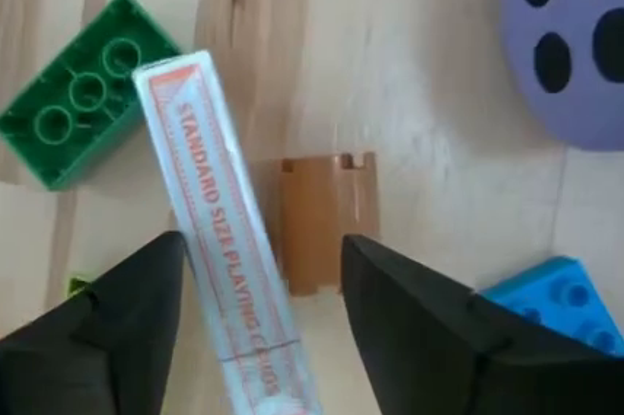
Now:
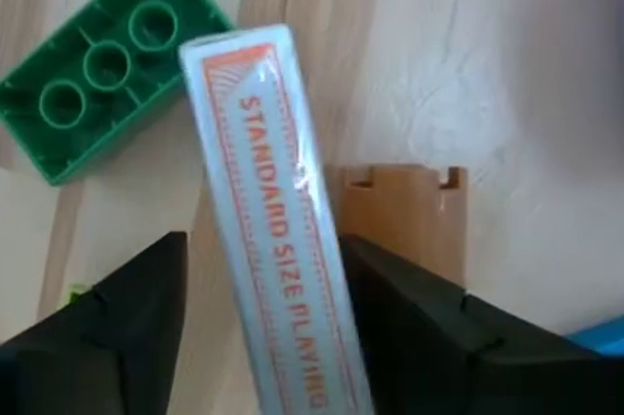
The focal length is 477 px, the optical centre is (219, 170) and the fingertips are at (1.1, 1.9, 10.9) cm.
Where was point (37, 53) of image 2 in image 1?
[31, 86]
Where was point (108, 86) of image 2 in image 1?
[89, 108]
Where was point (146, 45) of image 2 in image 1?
[117, 73]
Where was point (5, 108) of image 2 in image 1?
[8, 132]
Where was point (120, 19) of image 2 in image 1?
[96, 54]
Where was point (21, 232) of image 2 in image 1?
[27, 235]
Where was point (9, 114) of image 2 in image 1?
[11, 136]
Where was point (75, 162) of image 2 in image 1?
[66, 170]
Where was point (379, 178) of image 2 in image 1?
[299, 164]
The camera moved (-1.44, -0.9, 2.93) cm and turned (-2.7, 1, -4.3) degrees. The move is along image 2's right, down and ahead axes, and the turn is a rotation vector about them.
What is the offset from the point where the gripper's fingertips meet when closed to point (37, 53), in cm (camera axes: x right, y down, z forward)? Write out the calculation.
Match in image 1: (31, 86)
Lens distortion: small
Corrected for the turn = (31, 86) rotated by (2.7, -1, 4.3) degrees = (27, 47)
Parallax in x = 27 - 37 = -10 px
Pixels from centre = 27 - 219 = -192 px
Depth = (focal length * move right - pixels from centre * move ahead) / parallax = (477 * (-1.44) - (-192) * 2.93) / (-10) = (-686.88 - (-562.56)) / (-10) = -124.32 / (-10) = 12.4 cm
Right of the camera = (x - centre x) * depth / focal length = (37 - 219) * 12.4 / 477 = -4.7 cm
Down from the camera = (y - centre y) * depth / focal length = (53 - 170) * 12.4 / 477 = -3.0 cm
Offset = (right, down, depth) - fingertips = (-4.7, -3.0, 12.4) - (1.1, 1.9, 10.9) = (-5.8, -4.9, 1.5) cm
Between the fingers? no
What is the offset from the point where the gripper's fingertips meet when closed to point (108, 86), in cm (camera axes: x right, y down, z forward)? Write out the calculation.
Match in image 1: (89, 108)
Lens distortion: small
Corrected for the turn = (89, 108) rotated by (2.7, -1, 4.3) degrees = (85, 75)
Parallax in x = 85 - 108 = -23 px
Pixels from centre = 85 - 219 = -134 px
Depth = (focal length * move right - pixels from centre * move ahead) / parallax = (477 * (-1.44) - (-134) * 2.93) / (-23) = (-686.88 - (-392.62)) / (-23) = -294.26 / (-23) = 12.8 cm
Right of the camera = (x - centre x) * depth / focal length = (108 - 219) * 12.8 / 477 = -3.0 cm
Down from the camera = (y - centre y) * depth / focal length = (86 - 170) * 12.8 / 477 = -2.3 cm
Offset = (right, down, depth) - fingertips = (-3.0, -2.3, 12.8) - (1.1, 1.9, 10.9) = (-4.1, -4.2, 1.9) cm
Between the fingers? no
